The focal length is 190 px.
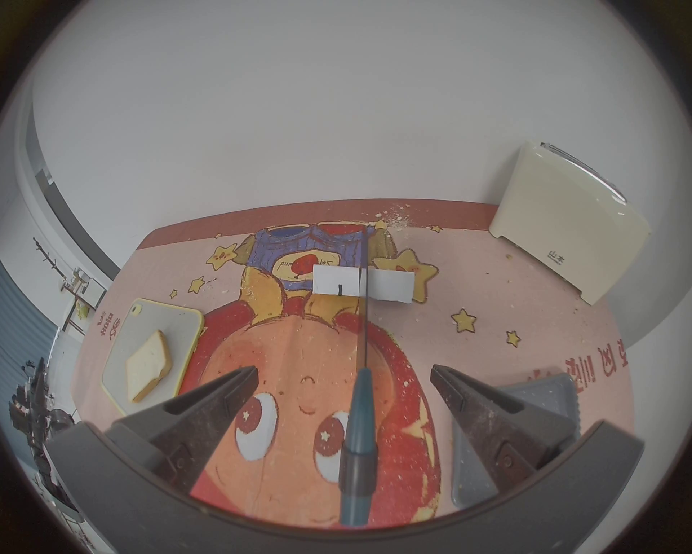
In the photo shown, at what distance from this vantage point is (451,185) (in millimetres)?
304

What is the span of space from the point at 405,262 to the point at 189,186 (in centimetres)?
51.5

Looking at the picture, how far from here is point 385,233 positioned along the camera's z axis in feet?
0.931

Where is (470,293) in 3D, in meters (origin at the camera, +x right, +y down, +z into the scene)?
(0.153, 0.020, 0.202)

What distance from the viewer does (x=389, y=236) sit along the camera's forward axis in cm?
27.9

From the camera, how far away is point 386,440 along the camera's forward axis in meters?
0.125

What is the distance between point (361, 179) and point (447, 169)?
15.9 cm

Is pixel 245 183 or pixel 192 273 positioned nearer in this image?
pixel 192 273

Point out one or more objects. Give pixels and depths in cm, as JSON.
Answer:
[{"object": "knife", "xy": [358, 432], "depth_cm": 9.2}]

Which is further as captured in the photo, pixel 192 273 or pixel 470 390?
pixel 192 273

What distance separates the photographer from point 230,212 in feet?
1.319

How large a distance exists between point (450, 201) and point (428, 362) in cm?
31.1

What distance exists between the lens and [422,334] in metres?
0.181

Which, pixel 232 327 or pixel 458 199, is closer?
pixel 232 327

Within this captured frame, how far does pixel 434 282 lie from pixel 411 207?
16.9 cm

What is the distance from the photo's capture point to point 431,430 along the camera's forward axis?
0.124 meters

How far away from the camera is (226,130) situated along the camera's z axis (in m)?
0.255

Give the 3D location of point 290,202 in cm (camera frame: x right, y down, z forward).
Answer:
(-11.8, -16.0, 37.8)
